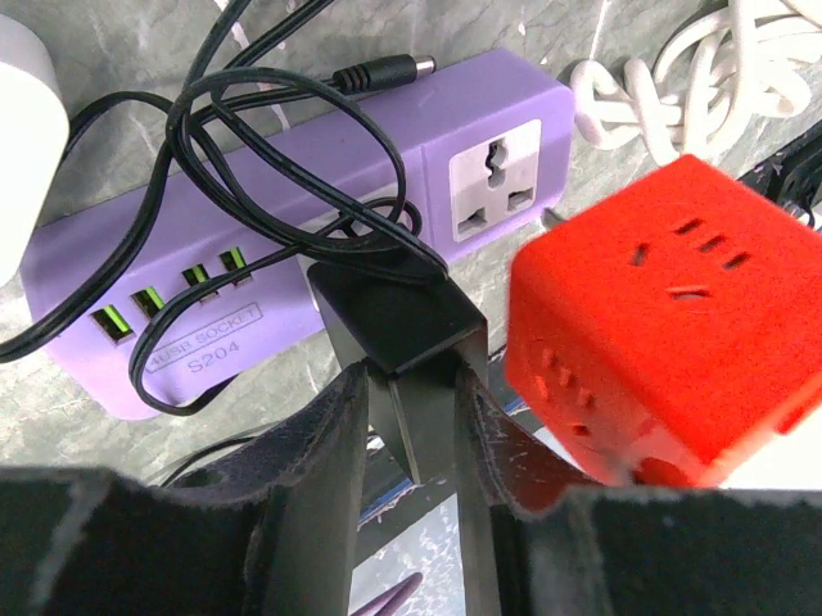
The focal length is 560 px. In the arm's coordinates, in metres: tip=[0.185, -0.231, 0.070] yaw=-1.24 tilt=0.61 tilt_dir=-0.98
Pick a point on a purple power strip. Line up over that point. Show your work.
Purple power strip: at (445, 114)
Where the gripper would land: (411, 376)
Offset right in the image ≈ 0.036 m
Offset up in the image ≈ 0.050 m
Image right, in the arm's axes = (cos(yaw), sin(yaw)) = (cos(-1.24), sin(-1.24)) = (0.325, -0.946)
Image up, in the arm's axes = (-sin(yaw), cos(yaw)) = (0.946, 0.325)
Move = offset right * image right + offset up * image up = 0.036 * (0.325, -0.946) + 0.050 * (0.946, 0.325) = (0.059, -0.018) m
Goal = tip + move = (0.185, -0.231) + (0.059, -0.018) = (0.244, -0.249) m
Distance to move = sqrt(0.059^2 + (-0.018)^2) = 0.062 m
Lined up before moving (within 0.02 m)? 0.062 >= 0.02, so no
